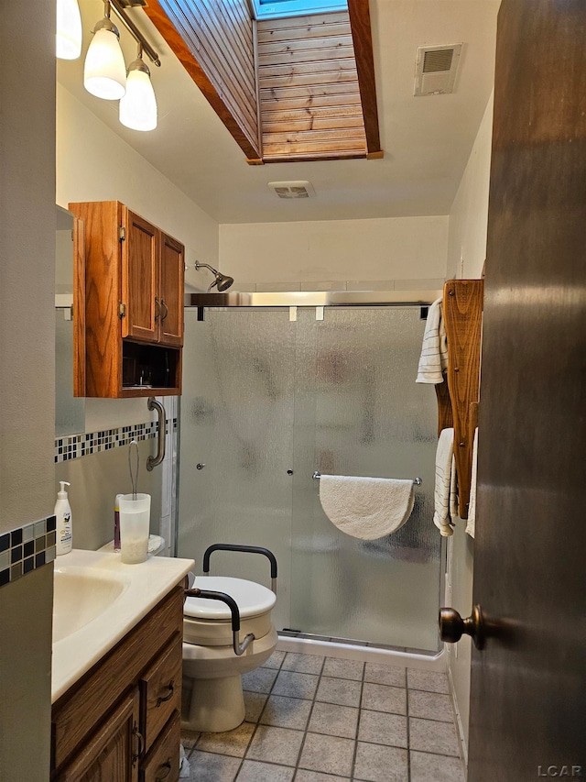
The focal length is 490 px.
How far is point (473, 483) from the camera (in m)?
1.446
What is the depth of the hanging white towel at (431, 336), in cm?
178.4
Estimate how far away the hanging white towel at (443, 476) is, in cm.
171.8
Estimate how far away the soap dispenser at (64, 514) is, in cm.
163.1
